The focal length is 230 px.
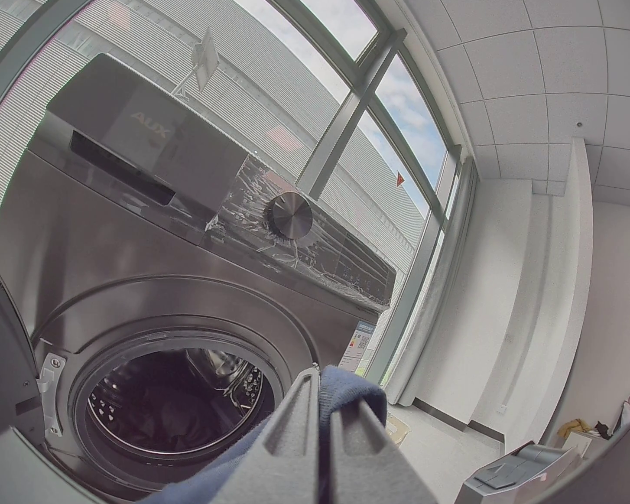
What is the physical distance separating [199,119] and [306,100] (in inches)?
45.96

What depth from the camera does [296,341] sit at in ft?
1.076

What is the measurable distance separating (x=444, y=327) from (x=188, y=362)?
2430 mm

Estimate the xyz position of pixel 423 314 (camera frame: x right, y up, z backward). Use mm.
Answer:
(1066, -613, -2025)

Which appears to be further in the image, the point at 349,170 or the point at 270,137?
the point at 349,170

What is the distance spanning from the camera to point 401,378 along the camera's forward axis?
1896 millimetres

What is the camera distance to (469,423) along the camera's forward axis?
1.678 meters

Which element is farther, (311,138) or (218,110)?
(311,138)

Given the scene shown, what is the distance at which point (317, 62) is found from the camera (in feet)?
3.586

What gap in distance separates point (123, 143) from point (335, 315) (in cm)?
35.9

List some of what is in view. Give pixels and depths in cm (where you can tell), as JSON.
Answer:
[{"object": "knob", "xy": [290, 216], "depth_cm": 27.0}, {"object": "white tiled ceiling", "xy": [560, 16]}]

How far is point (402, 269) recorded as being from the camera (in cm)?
201.2

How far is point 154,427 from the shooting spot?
0.315 meters

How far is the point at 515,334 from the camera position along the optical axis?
175.1 cm

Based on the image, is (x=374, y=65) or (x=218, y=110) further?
(x=374, y=65)

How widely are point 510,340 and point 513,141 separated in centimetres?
206.0

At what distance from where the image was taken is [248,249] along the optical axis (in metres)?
0.252

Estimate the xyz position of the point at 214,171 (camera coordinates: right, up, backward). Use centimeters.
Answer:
(-10.6, 8.5, -21.7)
